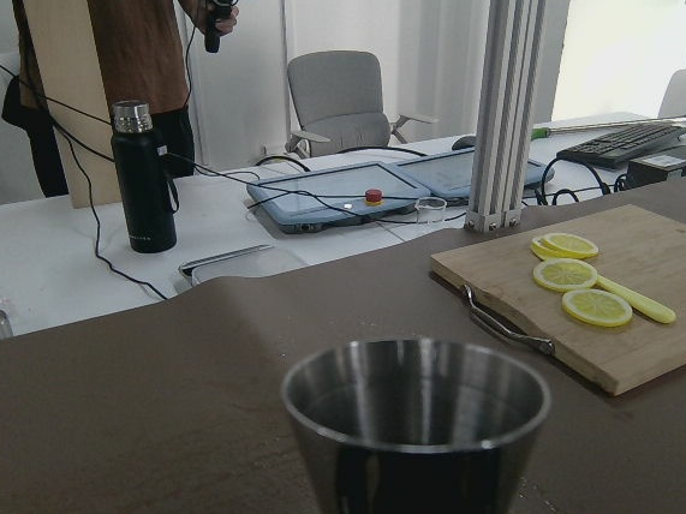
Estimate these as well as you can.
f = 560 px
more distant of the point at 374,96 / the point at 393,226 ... point at 374,96
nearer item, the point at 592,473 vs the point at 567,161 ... point at 592,473
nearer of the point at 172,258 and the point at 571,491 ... point at 571,491
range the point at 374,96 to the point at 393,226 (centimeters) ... 147
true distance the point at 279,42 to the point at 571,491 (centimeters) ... 238
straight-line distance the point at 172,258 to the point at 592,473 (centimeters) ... 67
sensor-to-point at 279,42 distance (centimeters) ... 242
